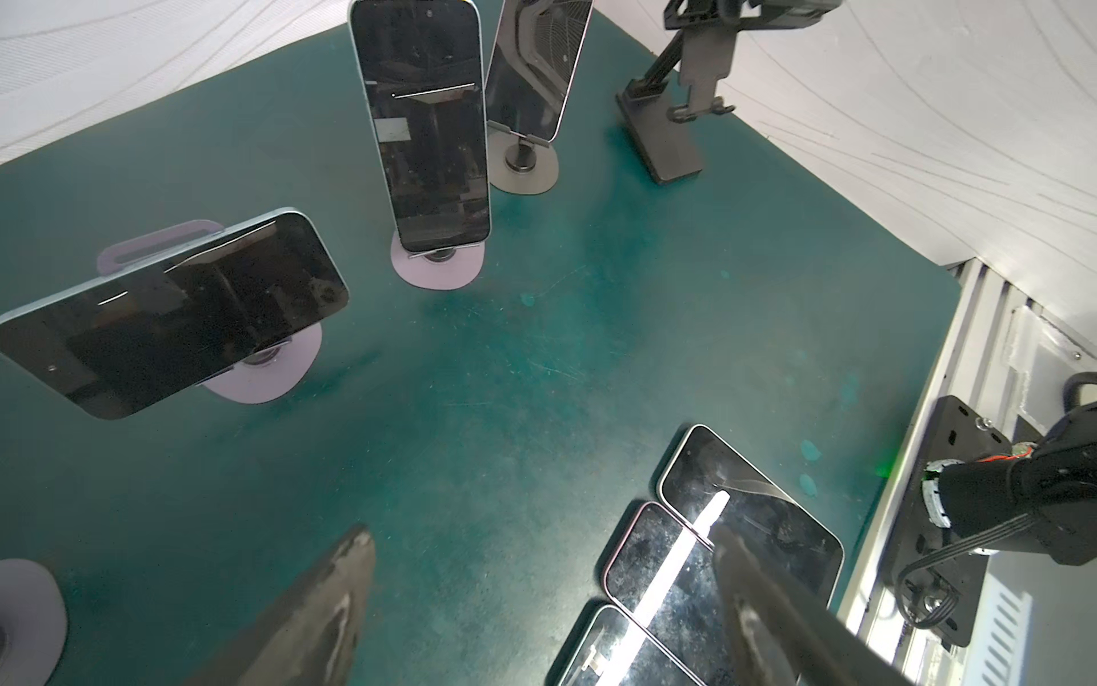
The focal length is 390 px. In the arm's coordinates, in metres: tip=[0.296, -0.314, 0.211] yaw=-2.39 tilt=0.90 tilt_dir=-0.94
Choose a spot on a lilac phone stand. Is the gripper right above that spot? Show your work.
Lilac phone stand: at (451, 272)
Where the gripper would land: (493, 529)
Offset right in the image: about -0.046 m
Offset up in the image: about 0.196 m
Image right, in the arm's axes = (cos(yaw), sin(yaw)) = (cos(-2.39), sin(-2.39)) = (-0.731, -0.683)
Image up, in the arm's axes = (-sin(yaw), cos(yaw)) = (0.683, -0.731)
Move = offset right * image right + offset up * image up = -0.046 * (-0.731, -0.683) + 0.196 * (0.683, -0.731) = (0.167, -0.112) m
New position = tip + move = (0.296, -0.314) + (0.167, -0.112) = (0.463, -0.426) m
Length of the move = sqrt(0.167^2 + (-0.112)^2) = 0.201 m
Lined up (within 0.02 m)? 0.201 >= 0.02, so no
